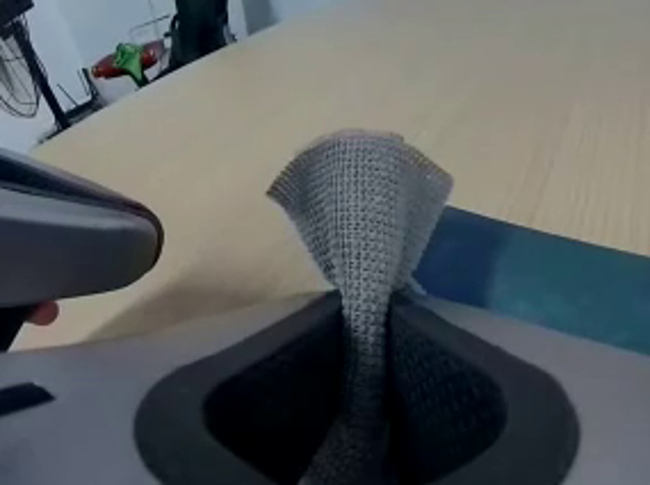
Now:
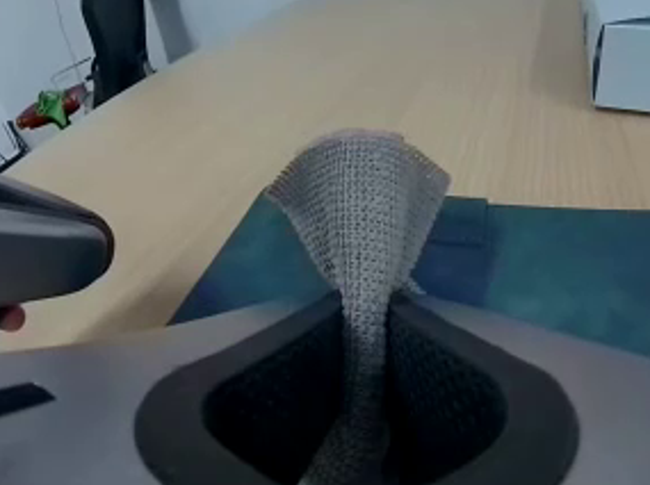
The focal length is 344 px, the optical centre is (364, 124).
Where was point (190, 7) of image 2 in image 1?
out of view
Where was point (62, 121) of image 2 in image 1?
[138, 76]
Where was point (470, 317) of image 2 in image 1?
on the gripper
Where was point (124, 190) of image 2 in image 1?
[219, 171]
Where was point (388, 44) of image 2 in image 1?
[519, 40]
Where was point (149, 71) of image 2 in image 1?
[228, 38]
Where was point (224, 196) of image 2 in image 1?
hidden
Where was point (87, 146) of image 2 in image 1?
[172, 110]
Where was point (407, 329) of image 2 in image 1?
on the gripper
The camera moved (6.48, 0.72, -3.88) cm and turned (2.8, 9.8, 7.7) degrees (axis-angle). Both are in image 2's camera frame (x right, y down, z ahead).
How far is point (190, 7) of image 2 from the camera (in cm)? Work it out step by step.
Same point in image 1: out of view, so can't triangulate
Depth by eye ≈ 139.4 cm
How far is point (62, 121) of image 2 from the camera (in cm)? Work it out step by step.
Same point in image 1: (138, 76)
Lens distortion: too large to triangulate
Depth by eye ≈ 112.7 cm
